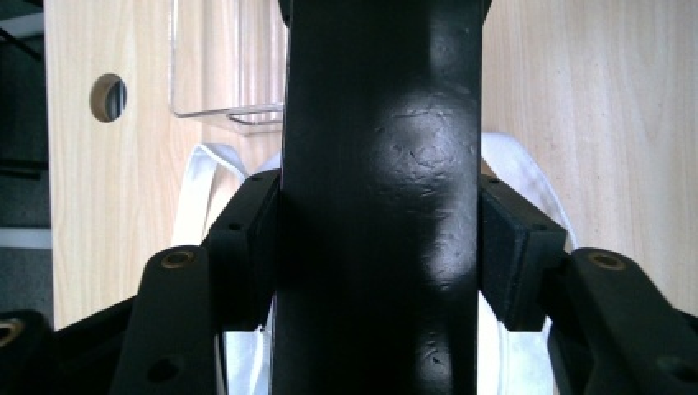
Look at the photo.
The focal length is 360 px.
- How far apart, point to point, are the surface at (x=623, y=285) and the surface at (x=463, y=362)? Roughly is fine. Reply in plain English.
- About 38 millimeters apart.
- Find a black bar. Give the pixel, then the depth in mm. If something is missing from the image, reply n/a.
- (x=379, y=124), 88 millimeters
